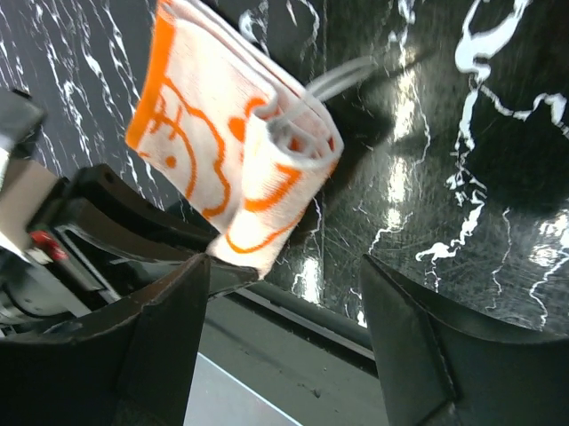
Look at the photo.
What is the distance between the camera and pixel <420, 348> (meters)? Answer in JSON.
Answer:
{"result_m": 0.082}
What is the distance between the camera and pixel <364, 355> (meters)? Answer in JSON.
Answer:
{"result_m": 0.268}
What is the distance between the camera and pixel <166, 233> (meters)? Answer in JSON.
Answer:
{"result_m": 0.226}
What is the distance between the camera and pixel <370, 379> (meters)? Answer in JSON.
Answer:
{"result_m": 0.265}
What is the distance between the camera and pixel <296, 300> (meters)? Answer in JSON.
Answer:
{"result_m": 0.292}
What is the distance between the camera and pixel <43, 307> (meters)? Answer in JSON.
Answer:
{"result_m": 0.206}
